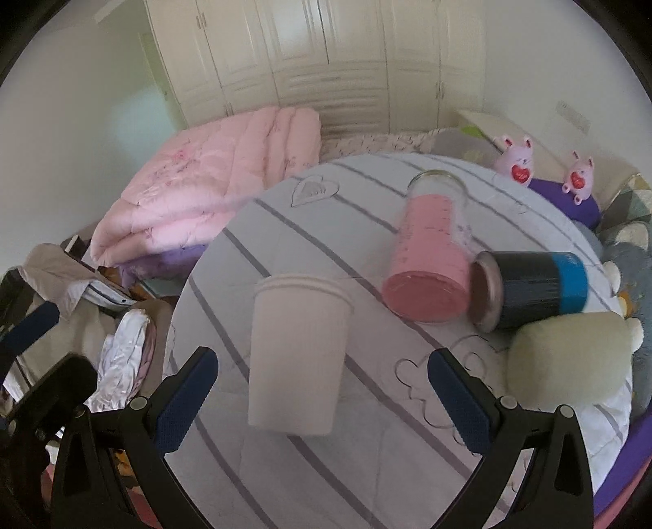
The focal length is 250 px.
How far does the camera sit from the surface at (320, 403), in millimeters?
Estimated at 136 millimeters.
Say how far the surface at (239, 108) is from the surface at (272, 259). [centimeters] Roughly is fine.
Estimated: 184 centimeters.
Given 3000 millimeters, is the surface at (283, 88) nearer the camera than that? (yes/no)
yes
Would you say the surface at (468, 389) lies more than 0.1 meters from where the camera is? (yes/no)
no
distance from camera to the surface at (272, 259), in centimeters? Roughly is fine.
Approximately 25 centimeters.
